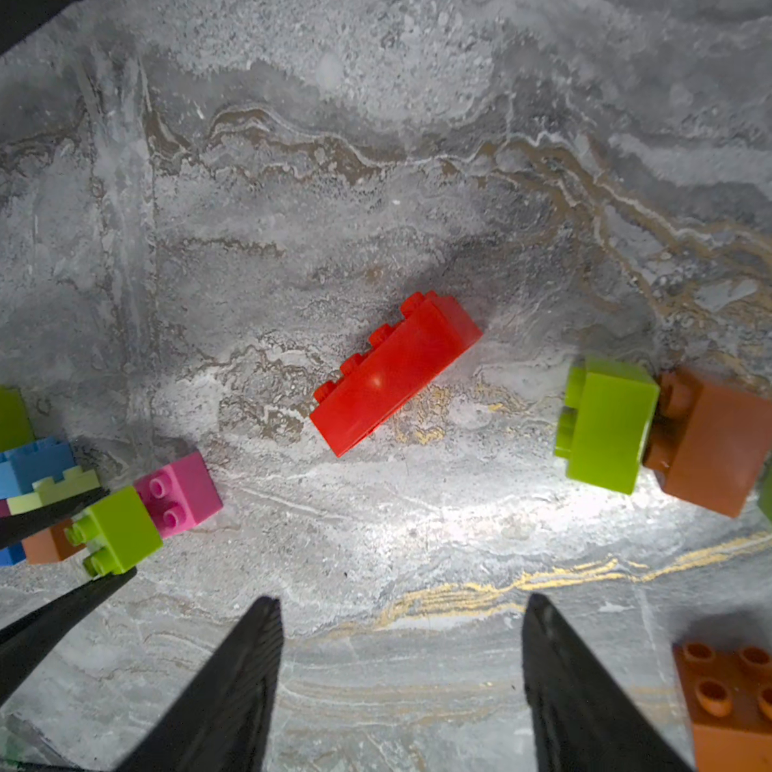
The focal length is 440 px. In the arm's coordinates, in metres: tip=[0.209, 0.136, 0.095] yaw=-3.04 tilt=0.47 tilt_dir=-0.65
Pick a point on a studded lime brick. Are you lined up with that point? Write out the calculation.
Studded lime brick: at (612, 390)
Spot straight below the gripper: (484, 474)
Error right in the image ≈ 0.042 m
Error up in the image ≈ 0.041 m
Image right, in the arm's axes = (cos(yaw), sin(yaw)) = (cos(-3.04), sin(-3.04)) = (-0.995, -0.101)
Image up, in the arm's axes = (-sin(yaw), cos(yaw)) = (0.101, -0.995)
Move = error right × image right + error up × image up = 0.042 × (-0.995, -0.101) + 0.041 × (0.101, -0.995) = (-0.038, -0.045) m
Goal = tip + move = (0.209, 0.136) + (-0.038, -0.045) = (0.171, 0.091) m
Distance to move = √((-0.038)² + (-0.045)²) = 0.059 m
Lined up (within 0.02 m)? 0.059 ≥ 0.02, so no
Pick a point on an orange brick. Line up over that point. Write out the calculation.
Orange brick: at (716, 426)
Spot straight below the gripper: (484, 474)
Error right in the image ≈ 0.069 m
Error up in the image ≈ 0.034 m
Image right, in the arm's axes = (cos(yaw), sin(yaw)) = (cos(-3.04), sin(-3.04)) = (-0.995, -0.101)
Image up, in the arm's axes = (-sin(yaw), cos(yaw)) = (0.101, -0.995)
Move = error right × image right + error up × image up = 0.069 × (-0.995, -0.101) + 0.034 × (0.101, -0.995) = (-0.065, -0.041) m
Goal = tip + move = (0.209, 0.136) + (-0.065, -0.041) = (0.144, 0.095) m
Distance to move = √((-0.065)² + (-0.041)²) = 0.077 m
Lined up before the move (within 0.02 m)? 0.077 ≥ 0.02, so no
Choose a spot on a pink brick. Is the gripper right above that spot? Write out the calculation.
Pink brick: at (178, 491)
Spot straight below the gripper: (484, 474)
Error right in the image ≈ -0.147 m
Error up in the image ≈ -0.021 m
Image right, in the arm's axes = (cos(yaw), sin(yaw)) = (cos(-3.04), sin(-3.04)) = (-0.995, -0.101)
Image up, in the arm's axes = (-sin(yaw), cos(yaw)) = (0.101, -0.995)
Move = error right × image right + error up × image up = -0.147 × (-0.995, -0.101) + (-0.021) × (0.101, -0.995) = (0.144, 0.036) m
Goal = tip + move = (0.209, 0.136) + (0.144, 0.036) = (0.353, 0.172) m
Distance to move = √(0.144² + 0.036²) = 0.148 m
Lined up (within 0.02 m)? 0.148 ≥ 0.02, so no
